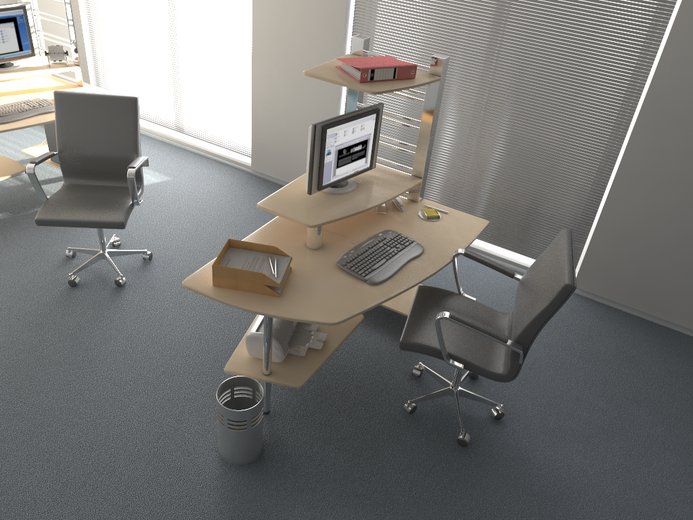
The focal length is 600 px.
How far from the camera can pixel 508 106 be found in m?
3.93

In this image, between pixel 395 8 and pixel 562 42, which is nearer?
pixel 562 42

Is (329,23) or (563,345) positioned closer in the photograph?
(563,345)

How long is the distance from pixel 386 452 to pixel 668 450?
1.48m

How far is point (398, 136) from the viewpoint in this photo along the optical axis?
4438mm

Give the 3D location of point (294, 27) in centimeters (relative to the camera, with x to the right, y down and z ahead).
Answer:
(-38, -170, 438)

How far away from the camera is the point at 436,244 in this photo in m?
3.15

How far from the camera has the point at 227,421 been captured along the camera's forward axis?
2621mm

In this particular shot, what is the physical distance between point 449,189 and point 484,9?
1.25 meters

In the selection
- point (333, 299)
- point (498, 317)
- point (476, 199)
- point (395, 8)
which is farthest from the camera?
point (476, 199)

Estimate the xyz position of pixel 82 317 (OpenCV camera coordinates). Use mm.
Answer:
(-1542, 338, 3501)

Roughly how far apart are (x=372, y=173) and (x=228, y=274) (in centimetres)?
117

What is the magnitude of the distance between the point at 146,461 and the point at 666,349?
3120 mm

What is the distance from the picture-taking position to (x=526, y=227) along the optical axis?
13.9ft

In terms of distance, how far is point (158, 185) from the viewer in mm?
4885

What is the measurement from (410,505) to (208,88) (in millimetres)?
3840

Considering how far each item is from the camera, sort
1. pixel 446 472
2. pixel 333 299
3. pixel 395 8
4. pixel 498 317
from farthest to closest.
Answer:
pixel 395 8 → pixel 498 317 → pixel 446 472 → pixel 333 299

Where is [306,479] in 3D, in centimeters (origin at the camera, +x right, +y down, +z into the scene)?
(-18, 100, 275)

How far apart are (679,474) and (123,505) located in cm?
263

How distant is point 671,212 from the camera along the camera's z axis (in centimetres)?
365

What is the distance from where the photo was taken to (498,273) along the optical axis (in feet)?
14.1

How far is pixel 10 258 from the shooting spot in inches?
154

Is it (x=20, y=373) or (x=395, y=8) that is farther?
(x=395, y=8)
